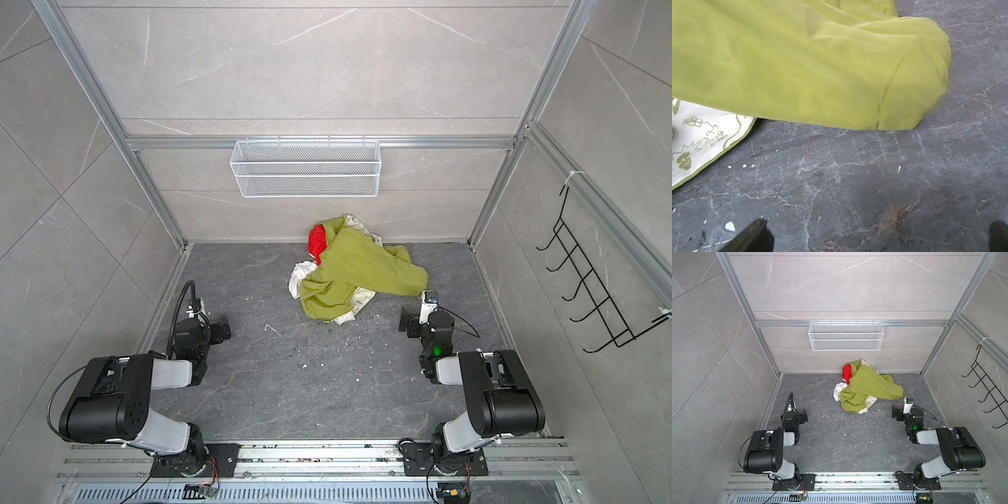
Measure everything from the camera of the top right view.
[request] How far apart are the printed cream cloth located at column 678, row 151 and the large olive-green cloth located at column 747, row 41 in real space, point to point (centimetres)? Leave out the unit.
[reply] 11.8
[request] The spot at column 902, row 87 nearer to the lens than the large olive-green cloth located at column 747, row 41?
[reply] yes
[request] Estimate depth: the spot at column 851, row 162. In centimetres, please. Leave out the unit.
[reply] 19.8
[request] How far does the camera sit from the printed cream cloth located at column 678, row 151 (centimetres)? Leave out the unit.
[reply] 23.7
